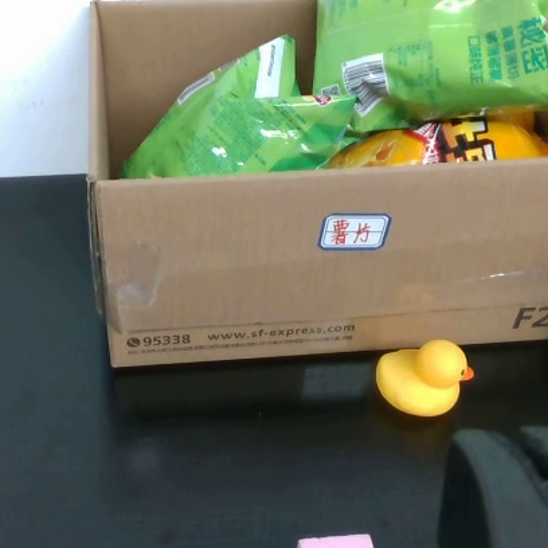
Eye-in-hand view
Prompt: With the camera held level facing south, which way from centre lies the rubber duck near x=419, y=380, west or east?
Response: west

Prompt: After a quarter turn to the right, which edge would the green snack bag near x=443, y=38 be closer to, the top or bottom?
Response: bottom

